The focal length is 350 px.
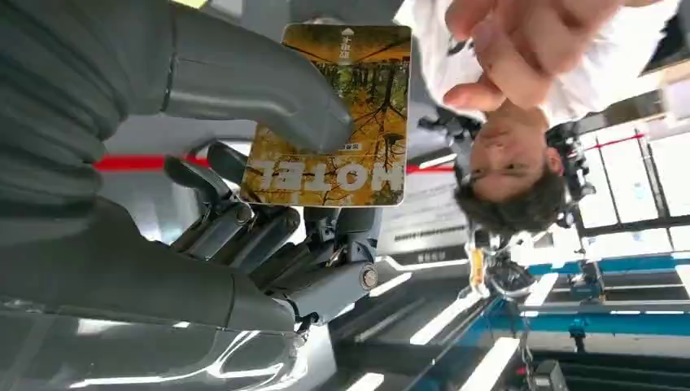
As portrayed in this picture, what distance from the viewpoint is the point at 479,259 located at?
1947 millimetres

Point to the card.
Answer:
(374, 112)

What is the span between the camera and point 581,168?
3755mm
